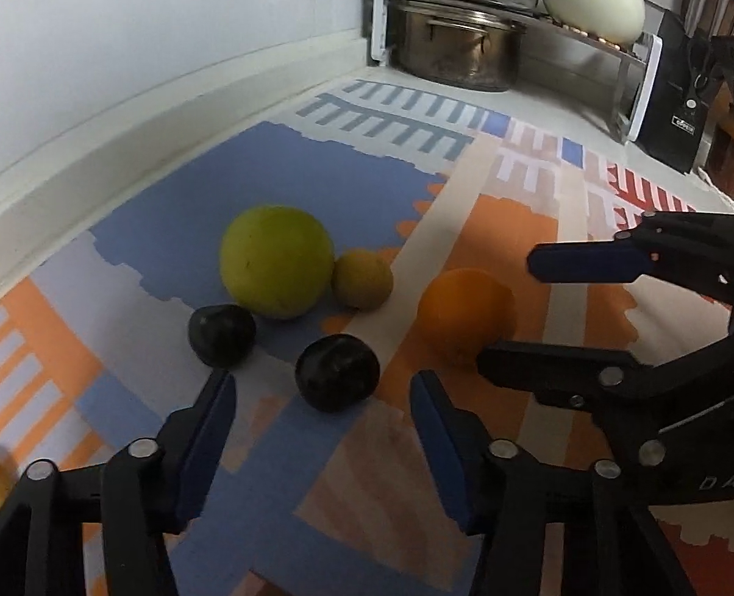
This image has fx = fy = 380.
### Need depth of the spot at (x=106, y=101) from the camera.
19.7 cm.

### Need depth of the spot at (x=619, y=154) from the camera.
37.3 cm.

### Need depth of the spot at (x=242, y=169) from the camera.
25.2 cm.

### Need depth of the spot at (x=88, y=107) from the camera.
18.6 cm.

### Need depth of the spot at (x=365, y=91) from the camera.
38.5 cm.

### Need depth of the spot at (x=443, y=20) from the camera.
38.1 cm.

